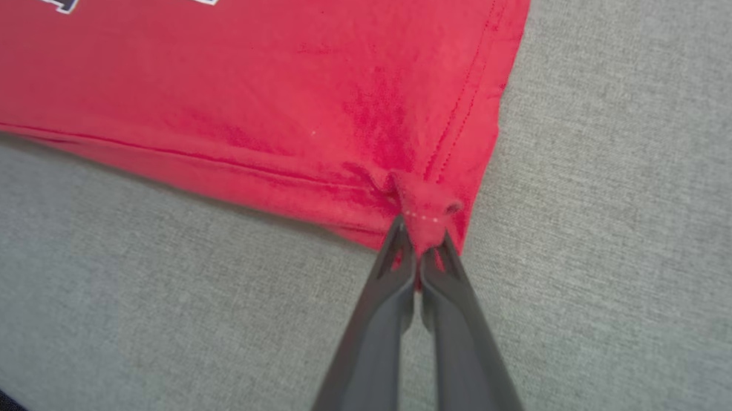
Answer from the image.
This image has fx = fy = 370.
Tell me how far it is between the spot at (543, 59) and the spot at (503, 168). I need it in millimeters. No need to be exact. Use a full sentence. The actual distance between the spot at (543, 59) and the spot at (503, 168) is close to 54 millimetres.
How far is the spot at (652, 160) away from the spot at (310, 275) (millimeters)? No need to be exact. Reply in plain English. Straight-line distance, the spot at (652, 160) to the spot at (310, 275): 139 millimetres.
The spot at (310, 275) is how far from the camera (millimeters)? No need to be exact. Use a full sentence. As far as I can tell, the spot at (310, 275) is 143 millimetres from the camera.
